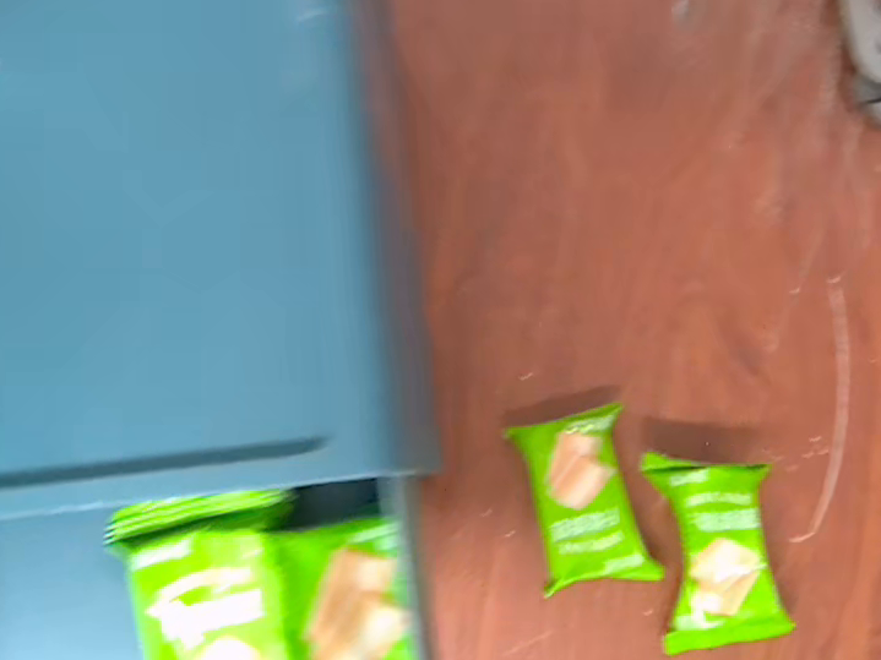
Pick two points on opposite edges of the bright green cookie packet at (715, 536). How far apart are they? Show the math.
Real span ≈ 7.4 cm
Opposite edges: (707, 466), (729, 643)
Span in pixels = √((729 − 707)² + (643 − 466)²) = 178 px
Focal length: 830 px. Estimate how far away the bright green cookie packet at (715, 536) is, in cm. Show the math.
Depth = focal length × real span ÷ span in pixels = 830 × 7.4 ÷ 178 = 34.5 cm
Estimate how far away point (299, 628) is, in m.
0.214
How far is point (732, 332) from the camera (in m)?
0.391
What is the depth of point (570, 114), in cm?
41.6
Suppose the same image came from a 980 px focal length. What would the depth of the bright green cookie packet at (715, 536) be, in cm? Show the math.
Depth = focal length × real span ÷ span in pixels = 980 × 7.4 ÷ 178 = 40.7 cm
